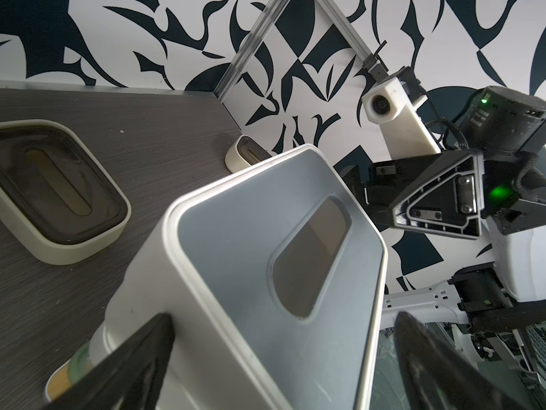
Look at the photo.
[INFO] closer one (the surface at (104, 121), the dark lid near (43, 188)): the dark lid near (43, 188)
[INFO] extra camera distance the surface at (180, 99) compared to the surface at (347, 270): 552 millimetres
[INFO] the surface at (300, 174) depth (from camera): 180 millimetres
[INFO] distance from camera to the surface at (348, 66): 669 millimetres
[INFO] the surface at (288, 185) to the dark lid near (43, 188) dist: 364 millimetres
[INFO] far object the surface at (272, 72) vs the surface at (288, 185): the surface at (272, 72)
